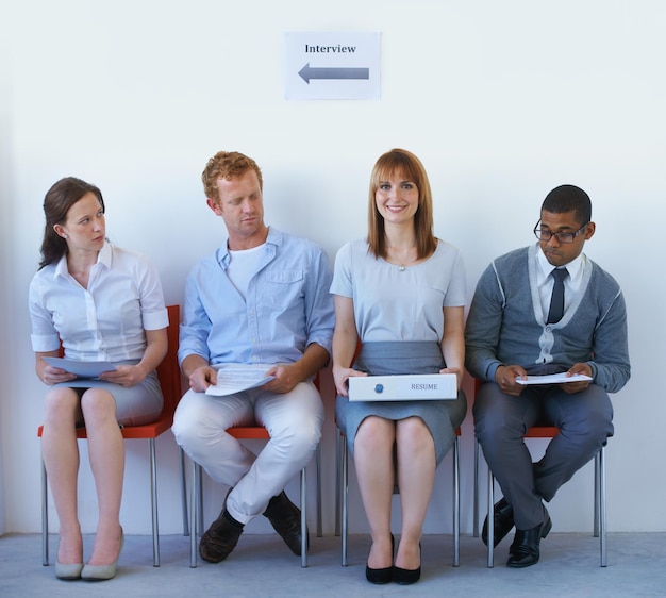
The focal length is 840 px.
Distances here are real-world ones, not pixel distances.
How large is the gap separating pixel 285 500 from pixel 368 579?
496 millimetres

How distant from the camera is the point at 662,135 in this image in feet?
11.0

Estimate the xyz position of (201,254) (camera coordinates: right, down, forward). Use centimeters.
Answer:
(-55, -18, 350)

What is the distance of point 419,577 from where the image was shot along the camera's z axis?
2.85 meters

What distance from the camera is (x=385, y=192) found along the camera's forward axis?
305 cm

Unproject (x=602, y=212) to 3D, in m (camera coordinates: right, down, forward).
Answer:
(1.09, -0.35, 3.39)

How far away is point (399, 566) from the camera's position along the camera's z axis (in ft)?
9.17

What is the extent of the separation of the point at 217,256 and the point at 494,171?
116 centimetres

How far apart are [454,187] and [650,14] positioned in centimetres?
102

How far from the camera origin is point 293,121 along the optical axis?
3.41 meters

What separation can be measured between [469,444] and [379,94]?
4.86ft

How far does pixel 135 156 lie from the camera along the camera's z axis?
345 centimetres

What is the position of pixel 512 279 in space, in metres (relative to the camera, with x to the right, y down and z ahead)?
(0.67, -0.07, 3.14)

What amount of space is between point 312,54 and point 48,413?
170cm

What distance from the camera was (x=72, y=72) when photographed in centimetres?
343

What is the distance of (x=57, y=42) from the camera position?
3.42m

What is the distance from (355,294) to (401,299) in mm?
173

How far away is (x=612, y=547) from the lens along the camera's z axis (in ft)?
10.6
